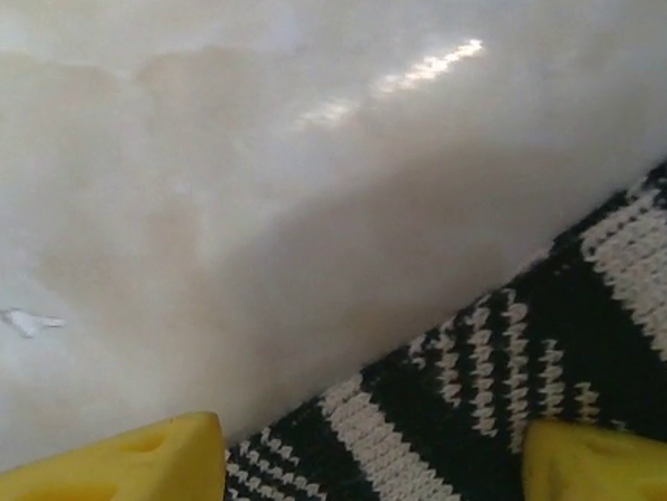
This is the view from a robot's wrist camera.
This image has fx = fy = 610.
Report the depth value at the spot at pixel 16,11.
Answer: It's 10.0 centimetres away.
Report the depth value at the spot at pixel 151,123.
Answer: It's 9.9 centimetres away.
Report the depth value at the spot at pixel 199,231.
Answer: It's 10.4 centimetres away.
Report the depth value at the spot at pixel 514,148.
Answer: It's 7.7 centimetres away.
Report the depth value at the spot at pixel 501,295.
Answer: It's 8.4 centimetres away.
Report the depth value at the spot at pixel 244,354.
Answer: It's 11.2 centimetres away.
